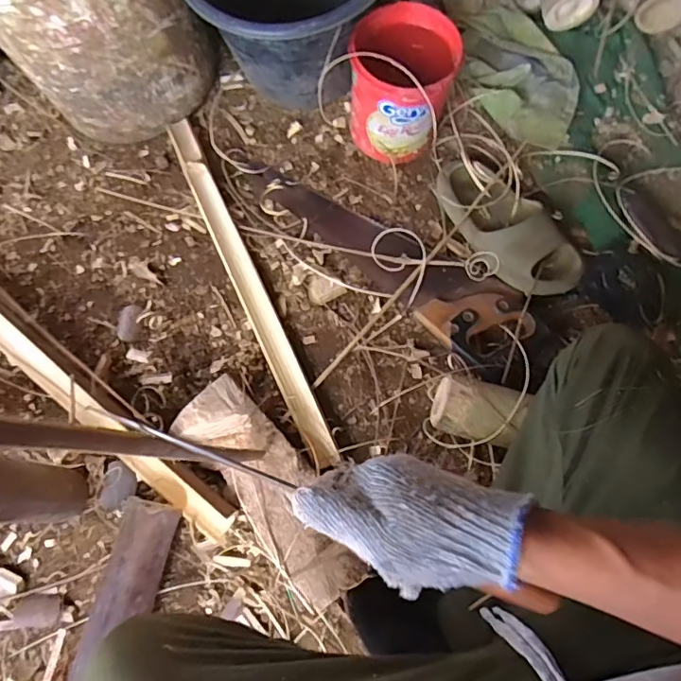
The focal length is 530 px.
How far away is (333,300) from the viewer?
740 millimetres

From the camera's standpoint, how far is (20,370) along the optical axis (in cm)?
72.7

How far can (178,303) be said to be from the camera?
0.746m

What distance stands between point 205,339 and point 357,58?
0.413 metres

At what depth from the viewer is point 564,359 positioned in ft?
1.872

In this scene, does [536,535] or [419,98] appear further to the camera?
[419,98]

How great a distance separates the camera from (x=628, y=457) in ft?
1.586

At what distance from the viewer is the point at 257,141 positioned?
0.818m

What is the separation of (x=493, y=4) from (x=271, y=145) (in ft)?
1.326

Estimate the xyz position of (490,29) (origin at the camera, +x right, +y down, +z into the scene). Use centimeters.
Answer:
(22.7, -47.0, 79.9)

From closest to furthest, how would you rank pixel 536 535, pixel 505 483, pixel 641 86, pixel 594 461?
pixel 536 535, pixel 594 461, pixel 505 483, pixel 641 86

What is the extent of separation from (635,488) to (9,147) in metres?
0.981

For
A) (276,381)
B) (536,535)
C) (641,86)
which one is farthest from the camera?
(641,86)

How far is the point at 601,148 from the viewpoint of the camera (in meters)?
0.787

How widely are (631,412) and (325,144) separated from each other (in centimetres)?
57.0

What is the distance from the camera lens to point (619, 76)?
81.9 cm

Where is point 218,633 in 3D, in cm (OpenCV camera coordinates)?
(-9.2, 22.1, 39.8)

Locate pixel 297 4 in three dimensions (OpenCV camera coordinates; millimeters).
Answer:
(-70, -546, 858)

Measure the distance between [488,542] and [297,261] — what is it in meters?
0.523

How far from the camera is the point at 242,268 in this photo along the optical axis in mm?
740

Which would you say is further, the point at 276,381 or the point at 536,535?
the point at 276,381

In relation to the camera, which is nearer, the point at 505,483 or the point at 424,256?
the point at 505,483

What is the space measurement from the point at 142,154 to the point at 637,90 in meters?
0.765
